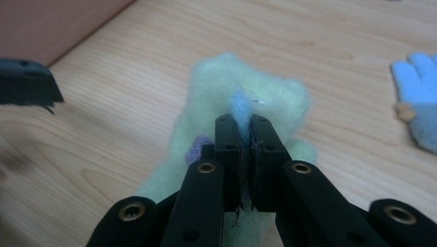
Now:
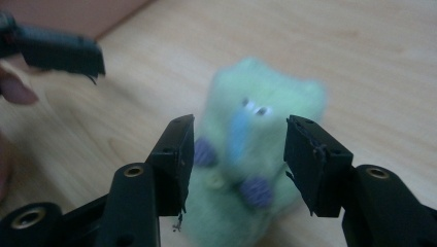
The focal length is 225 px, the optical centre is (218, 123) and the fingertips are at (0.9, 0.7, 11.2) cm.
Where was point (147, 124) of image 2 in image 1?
[123, 150]
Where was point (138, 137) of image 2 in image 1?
[115, 165]
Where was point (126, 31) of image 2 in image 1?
[86, 52]
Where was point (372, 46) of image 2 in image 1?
[327, 55]
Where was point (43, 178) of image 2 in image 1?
[7, 226]
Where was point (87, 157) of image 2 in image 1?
[58, 195]
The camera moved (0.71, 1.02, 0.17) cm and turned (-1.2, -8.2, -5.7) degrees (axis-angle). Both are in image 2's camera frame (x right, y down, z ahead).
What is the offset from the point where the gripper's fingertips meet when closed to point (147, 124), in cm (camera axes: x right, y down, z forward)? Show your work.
Match in image 1: (123, 150)
Lens distortion: small
With the camera's turn undone = (123, 150) rotated by (1.2, 8.2, 5.7) degrees = (157, 137)
Shift in y = 137 - 124 = 13 px
Pixels from centre = 137 - 123 = 14 px
Depth = (focal length * move down - pixels from centre * move ahead) / shift = (225 * 1.02 - 14 * 0.17) / 13 = (229.5 - 2.38) / 13 = 227.12 / 13 = 17.5 cm
Right of the camera = (x - centre x) * depth / focal length = (147 - 218) * 17.5 / 225 = -5.5 cm
Down from the camera = (y - centre y) * depth / focal length = (124 - 123) * 17.5 / 225 = 0.1 cm
Offset = (right, down, depth) - fingertips = (-5.5, 0.1, 17.5) - (0.9, 0.7, 11.2) = (-6.4, -0.6, 6.3) cm
Is that point where the fingertips would close? no
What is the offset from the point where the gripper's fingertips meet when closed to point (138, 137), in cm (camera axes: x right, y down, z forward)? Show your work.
Match in image 1: (115, 165)
Lens distortion: small
With the camera's turn undone = (115, 165) rotated by (1.2, 8.2, 5.7) degrees = (149, 150)
Shift in y = 150 - 137 = 13 px
Pixels from centre = 150 - 123 = 27 px
Depth = (focal length * move down - pixels from centre * move ahead) / shift = (225 * 1.02 - 27 * 0.17) / 13 = (229.5 - 4.59) / 13 = 224.91 / 13 = 17.3 cm
Right of the camera = (x - centre x) * depth / focal length = (138 - 218) * 17.3 / 225 = -6.2 cm
Down from the camera = (y - centre y) * depth / focal length = (137 - 123) * 17.3 / 225 = 1.1 cm
Offset = (right, down, depth) - fingertips = (-6.2, 1.1, 17.3) - (0.9, 0.7, 11.2) = (-7.1, 0.4, 6.1) cm
Is that point where the fingertips would close? no
